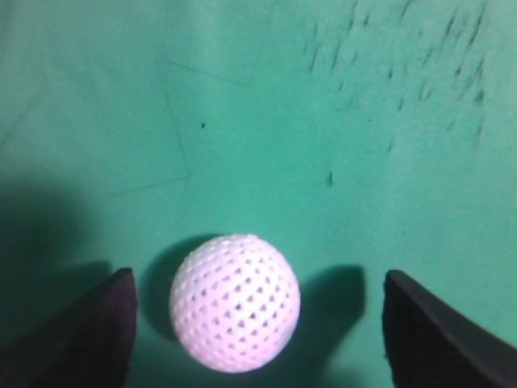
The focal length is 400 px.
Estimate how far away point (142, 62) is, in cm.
13.7
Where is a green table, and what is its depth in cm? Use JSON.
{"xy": [243, 106], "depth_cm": 13.5}
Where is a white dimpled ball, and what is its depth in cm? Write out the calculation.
Location: (235, 303)
Edge pixels: (234, 234), (234, 373)
Span in the image = 373 - 234 = 139 px
Real span ≈ 4.1 cm
Depth = focal length × real span / span in the image = 400 × 4.1 / 139 = 11.8 cm
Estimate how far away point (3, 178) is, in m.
0.152
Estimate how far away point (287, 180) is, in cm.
13.8
